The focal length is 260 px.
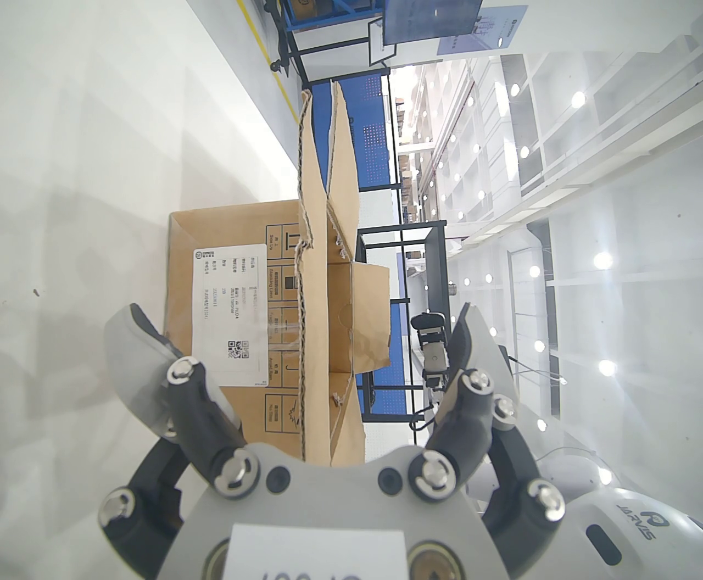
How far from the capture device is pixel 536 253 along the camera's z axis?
4536 millimetres

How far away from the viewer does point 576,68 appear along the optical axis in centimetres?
320.7

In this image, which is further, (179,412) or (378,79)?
(378,79)

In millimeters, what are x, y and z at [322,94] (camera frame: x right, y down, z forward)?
(-173, -2519, 3227)

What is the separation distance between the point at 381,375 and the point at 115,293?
10.786 feet

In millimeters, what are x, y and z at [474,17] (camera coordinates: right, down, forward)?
(1200, -2394, 2060)

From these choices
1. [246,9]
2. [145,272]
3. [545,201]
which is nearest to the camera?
[145,272]

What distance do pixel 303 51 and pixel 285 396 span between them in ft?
12.027

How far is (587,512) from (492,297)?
233.18 inches

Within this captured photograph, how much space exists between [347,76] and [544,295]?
15.119 feet

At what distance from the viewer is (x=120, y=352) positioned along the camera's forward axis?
0.080m

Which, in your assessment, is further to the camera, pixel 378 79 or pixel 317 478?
pixel 378 79

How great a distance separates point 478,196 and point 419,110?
1975mm

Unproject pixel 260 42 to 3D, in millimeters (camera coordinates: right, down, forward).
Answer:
(-602, -2021, 1985)

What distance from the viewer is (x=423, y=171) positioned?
528.5 cm

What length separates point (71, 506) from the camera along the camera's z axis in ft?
0.500

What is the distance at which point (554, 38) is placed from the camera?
2.632 m

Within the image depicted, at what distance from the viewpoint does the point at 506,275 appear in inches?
202.98

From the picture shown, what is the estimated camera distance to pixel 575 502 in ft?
1.314

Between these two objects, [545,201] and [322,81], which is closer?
[322,81]

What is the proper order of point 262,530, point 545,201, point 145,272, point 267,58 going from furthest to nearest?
1. point 545,201
2. point 267,58
3. point 145,272
4. point 262,530

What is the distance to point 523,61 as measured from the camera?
11.626 ft

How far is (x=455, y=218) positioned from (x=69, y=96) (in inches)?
238.39
